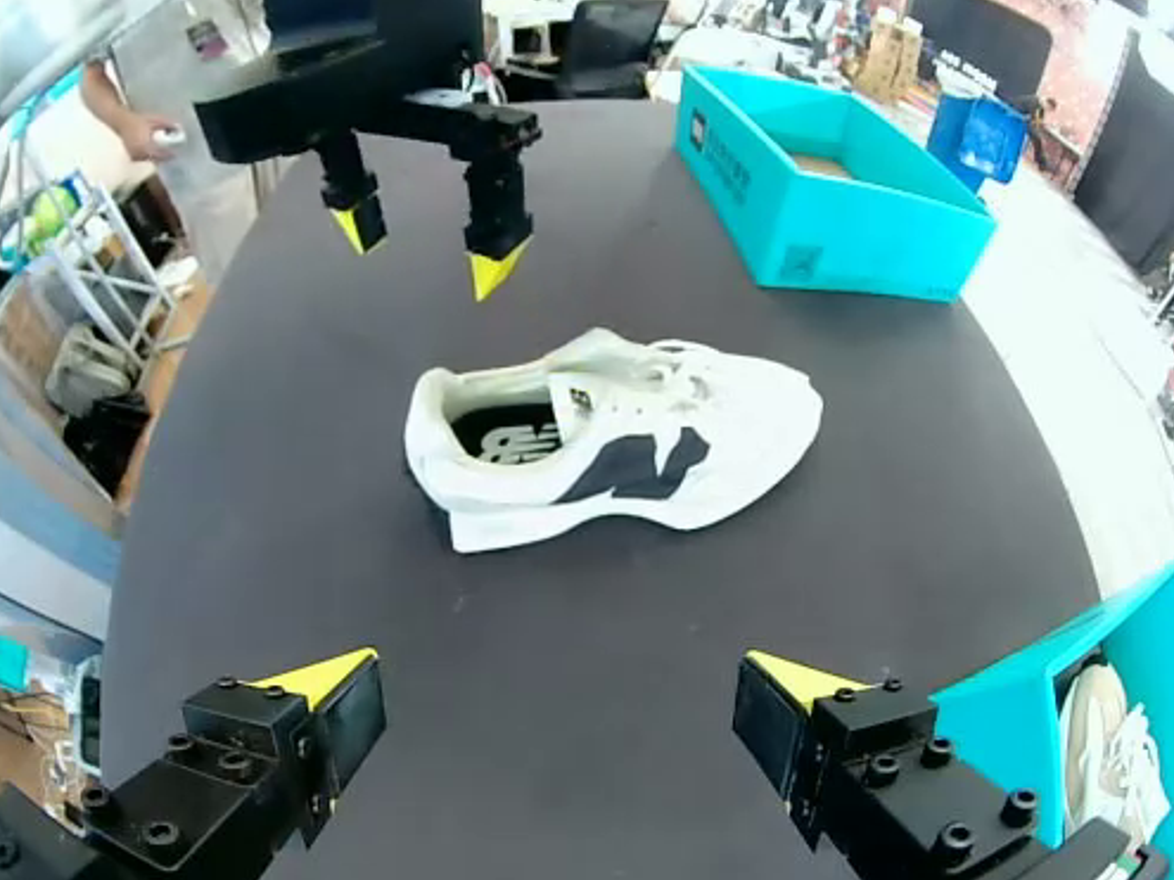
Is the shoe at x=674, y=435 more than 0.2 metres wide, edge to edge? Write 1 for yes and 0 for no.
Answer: 0
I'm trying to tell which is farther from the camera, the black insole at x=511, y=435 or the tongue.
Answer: The black insole
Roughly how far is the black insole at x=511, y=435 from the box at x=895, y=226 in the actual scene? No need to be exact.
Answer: 0.44 metres
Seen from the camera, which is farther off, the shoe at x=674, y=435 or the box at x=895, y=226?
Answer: The box
